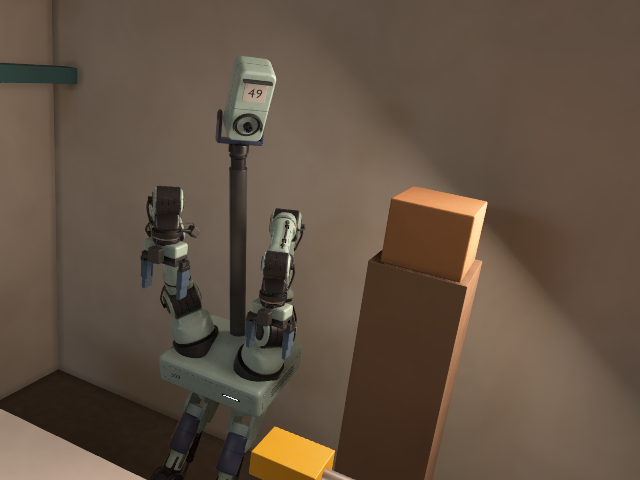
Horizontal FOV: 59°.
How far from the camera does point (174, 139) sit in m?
2.428

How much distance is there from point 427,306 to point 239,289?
0.609 m

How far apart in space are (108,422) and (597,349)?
7.211ft

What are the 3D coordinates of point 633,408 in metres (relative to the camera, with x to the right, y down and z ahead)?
(1.064, 0.572, 1.909)

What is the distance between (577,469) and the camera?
203.7 centimetres

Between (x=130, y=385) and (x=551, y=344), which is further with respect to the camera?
(x=130, y=385)

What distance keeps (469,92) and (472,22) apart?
22.1 centimetres

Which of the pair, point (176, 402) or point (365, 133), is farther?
point (176, 402)

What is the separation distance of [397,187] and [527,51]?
62.0 centimetres

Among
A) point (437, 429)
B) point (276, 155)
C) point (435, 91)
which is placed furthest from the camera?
point (276, 155)

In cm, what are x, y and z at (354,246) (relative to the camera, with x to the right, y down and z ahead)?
(13.5, 2.5, 219.5)

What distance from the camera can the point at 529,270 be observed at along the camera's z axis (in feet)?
6.377

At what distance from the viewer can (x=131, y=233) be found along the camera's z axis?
2653mm

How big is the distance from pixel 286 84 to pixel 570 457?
1732 mm

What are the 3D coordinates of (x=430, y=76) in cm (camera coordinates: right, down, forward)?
(37.9, -56.1, 192.9)

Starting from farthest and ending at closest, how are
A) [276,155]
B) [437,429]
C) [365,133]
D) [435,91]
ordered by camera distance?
[276,155], [365,133], [435,91], [437,429]

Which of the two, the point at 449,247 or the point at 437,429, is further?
the point at 437,429

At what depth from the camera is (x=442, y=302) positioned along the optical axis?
146.7cm

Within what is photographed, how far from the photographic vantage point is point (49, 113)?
2.657m

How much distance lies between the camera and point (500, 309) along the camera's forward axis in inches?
79.40

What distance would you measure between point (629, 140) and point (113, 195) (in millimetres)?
2131

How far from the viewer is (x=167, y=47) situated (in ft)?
7.660

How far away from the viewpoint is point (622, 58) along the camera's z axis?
1.689 metres
